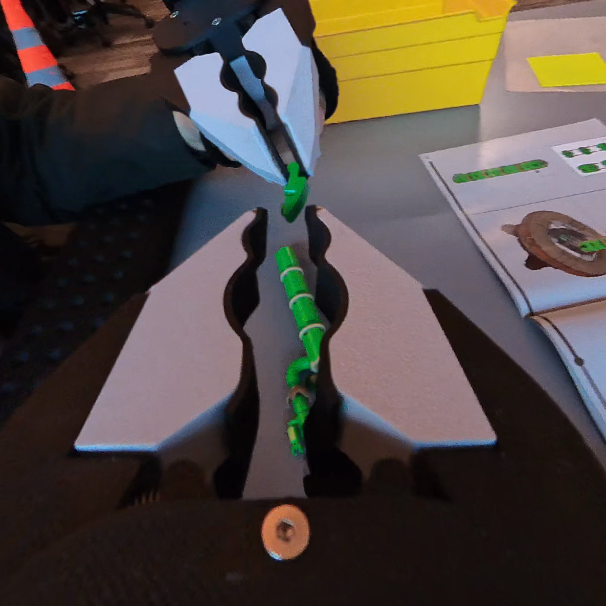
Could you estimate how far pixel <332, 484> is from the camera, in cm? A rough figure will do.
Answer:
23 centimeters
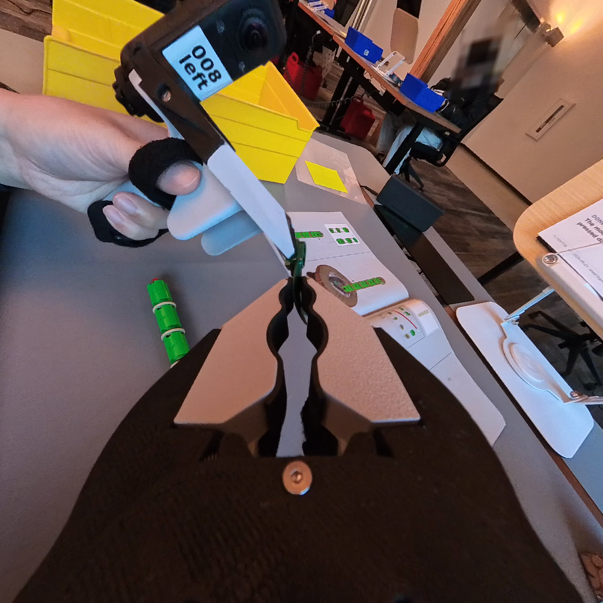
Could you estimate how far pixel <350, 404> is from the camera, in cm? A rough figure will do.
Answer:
7 centimeters
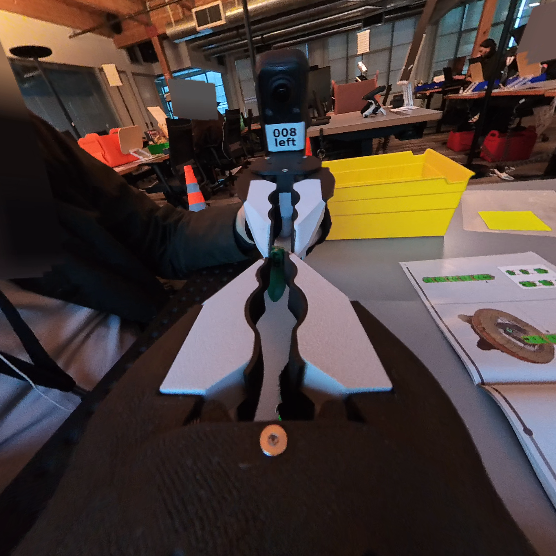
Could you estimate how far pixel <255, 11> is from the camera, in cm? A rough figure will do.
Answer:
455 centimeters
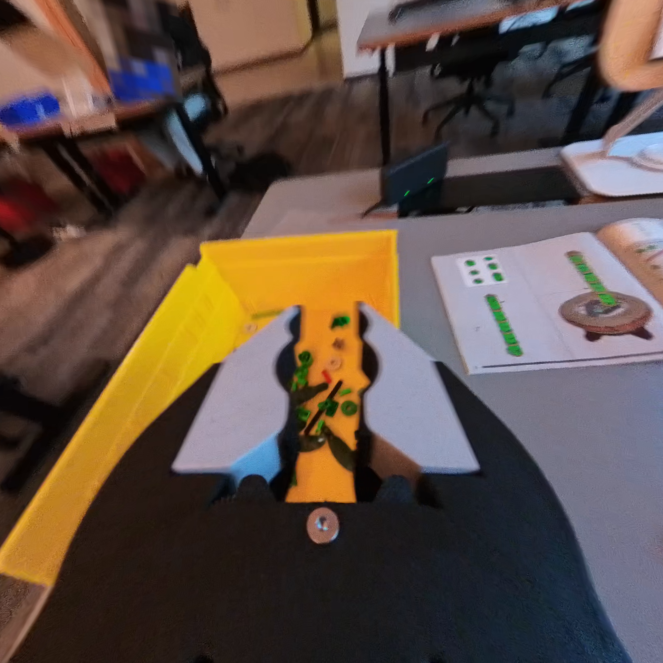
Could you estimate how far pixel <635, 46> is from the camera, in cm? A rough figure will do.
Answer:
28 centimeters
